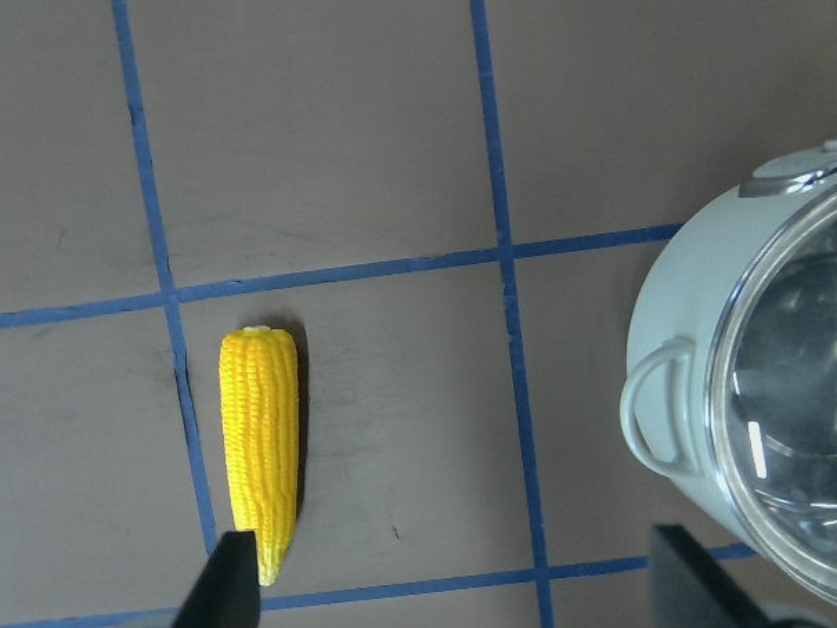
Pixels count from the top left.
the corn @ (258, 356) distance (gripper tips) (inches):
10.9
